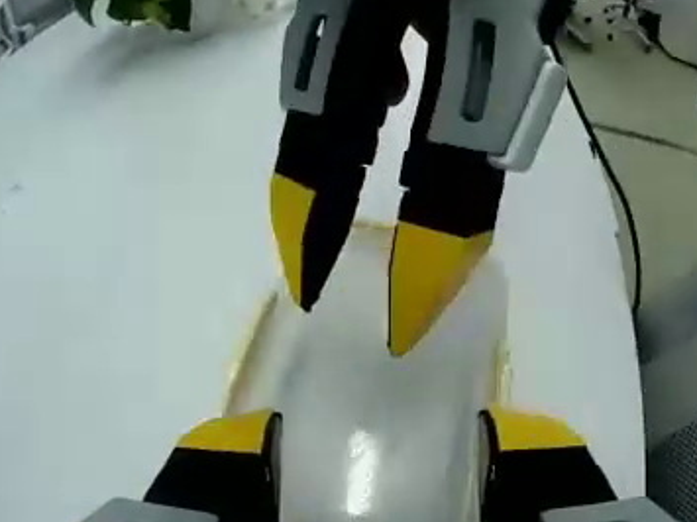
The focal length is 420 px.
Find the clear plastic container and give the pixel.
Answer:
(374,479)

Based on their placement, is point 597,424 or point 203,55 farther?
point 203,55

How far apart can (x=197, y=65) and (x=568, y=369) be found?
0.556 meters

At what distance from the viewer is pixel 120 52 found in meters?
0.584

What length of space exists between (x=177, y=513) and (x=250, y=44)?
1.966ft

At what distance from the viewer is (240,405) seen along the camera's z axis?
23.1 cm

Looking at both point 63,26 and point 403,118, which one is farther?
point 63,26

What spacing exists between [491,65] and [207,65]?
20.10 inches

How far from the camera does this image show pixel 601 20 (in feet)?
8.313

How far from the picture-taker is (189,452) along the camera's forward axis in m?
0.087

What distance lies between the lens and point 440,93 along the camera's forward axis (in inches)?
4.01

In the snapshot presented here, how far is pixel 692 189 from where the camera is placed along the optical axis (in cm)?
142.2

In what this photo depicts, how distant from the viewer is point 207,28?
55.1 centimetres

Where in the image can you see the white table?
(38, 330)

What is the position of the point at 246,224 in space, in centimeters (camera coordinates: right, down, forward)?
(-8.0, -2.7, 31.8)

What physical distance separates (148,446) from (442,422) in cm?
17.6

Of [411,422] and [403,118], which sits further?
[403,118]

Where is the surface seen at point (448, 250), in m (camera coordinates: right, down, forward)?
(0.028, -0.003, 0.113)

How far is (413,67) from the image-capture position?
460mm
